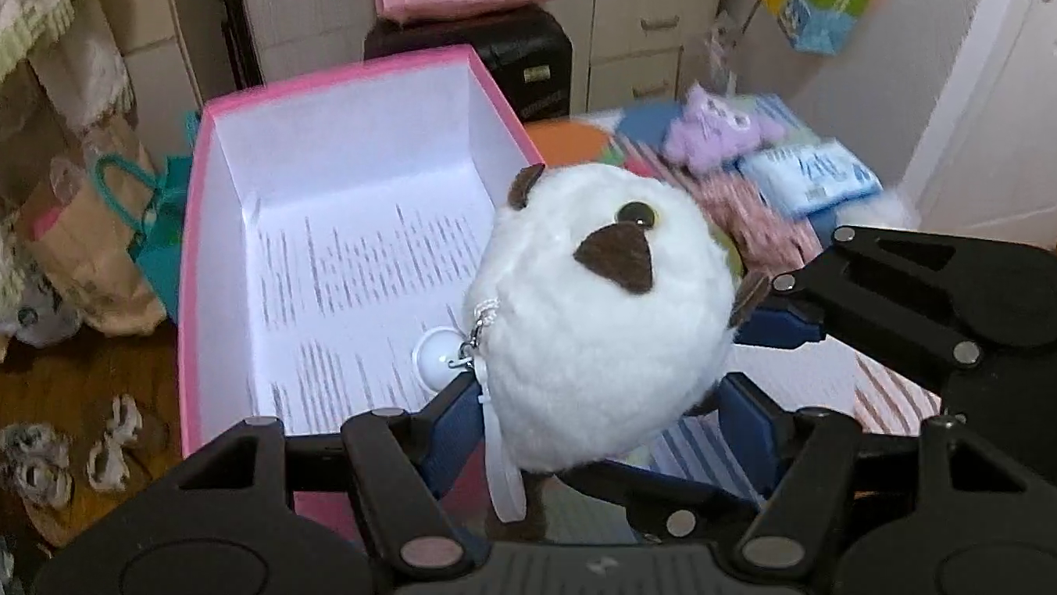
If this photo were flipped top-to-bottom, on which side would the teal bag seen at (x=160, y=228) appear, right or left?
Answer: left
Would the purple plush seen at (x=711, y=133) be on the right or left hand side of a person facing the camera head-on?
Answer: left
